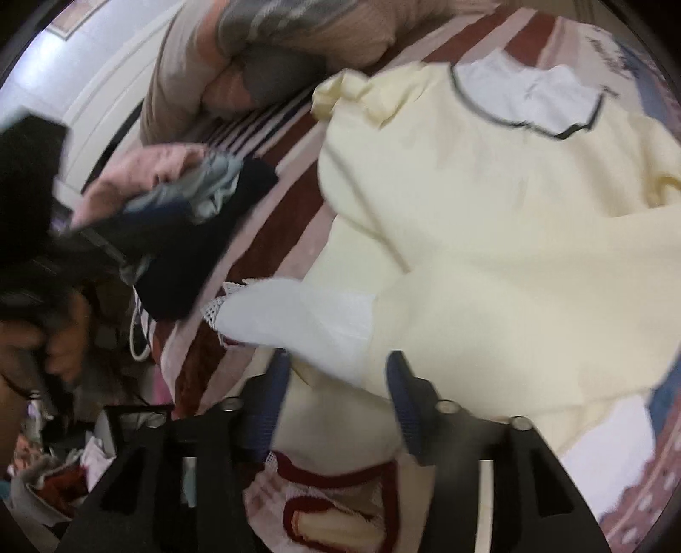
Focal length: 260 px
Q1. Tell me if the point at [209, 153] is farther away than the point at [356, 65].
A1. No

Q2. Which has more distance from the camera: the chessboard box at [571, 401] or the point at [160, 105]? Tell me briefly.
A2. I don't see the chessboard box anywhere in the frame.

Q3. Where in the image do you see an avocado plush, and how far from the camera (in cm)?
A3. I can't tell, because I don't see any avocado plush.

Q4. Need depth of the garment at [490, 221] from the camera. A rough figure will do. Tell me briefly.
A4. It's about 18 centimetres away.

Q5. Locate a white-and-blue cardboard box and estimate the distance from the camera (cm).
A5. I can't tell, because I don't see any white-and-blue cardboard box.

